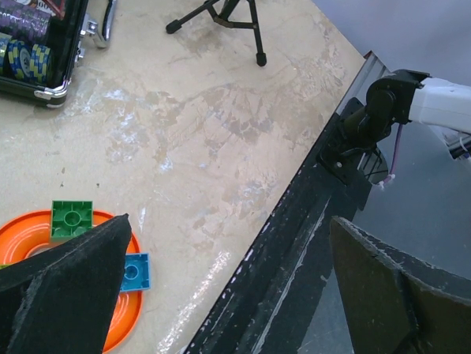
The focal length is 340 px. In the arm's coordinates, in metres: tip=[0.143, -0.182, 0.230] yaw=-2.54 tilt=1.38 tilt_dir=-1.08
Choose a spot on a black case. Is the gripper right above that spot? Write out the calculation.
Black case: pixel (78, 26)
Where the gripper would land: (118, 292)
Gap right in the picture ≈ -0.097 m
Gap up in the picture ≈ 0.255 m
Picture right, in the arm's axes = (cos(yaw), sin(yaw)) = (cos(-2.54), sin(-2.54)) = (-0.824, -0.566)
Picture up, in the arm's axes = (-sin(yaw), cos(yaw)) = (0.566, -0.824)
Move = gap right × picture right + gap up × picture up = -0.097 × (-0.824, -0.566) + 0.255 × (0.566, -0.824) = (0.224, -0.155) m
New position = tip + move = (0.143, -0.182) + (0.224, -0.155) = (0.367, -0.337) m
Length of the move = √(0.224² + (-0.155)²) = 0.272 m
Lined up (within 0.02 m)? 0.272 ≥ 0.02, so no
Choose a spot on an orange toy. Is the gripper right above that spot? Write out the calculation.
Orange toy: pixel (20, 239)
Where the gripper would land: (118, 292)
Gap right in the picture ≈ -0.089 m
Gap up in the picture ≈ 0.033 m
Picture right, in the arm's axes = (cos(yaw), sin(yaw)) = (cos(-2.54), sin(-2.54)) = (-0.824, -0.566)
Picture up, in the arm's axes = (-sin(yaw), cos(yaw)) = (0.566, -0.824)
Move = gap right × picture right + gap up × picture up = -0.089 × (-0.824, -0.566) + 0.033 × (0.566, -0.824) = (0.092, 0.023) m
New position = tip + move = (0.143, -0.182) + (0.092, 0.023) = (0.235, -0.159) m
Length of the move = √(0.092² + 0.023²) = 0.095 m
Lined up (within 0.02 m)? 0.095 ≥ 0.02, so no
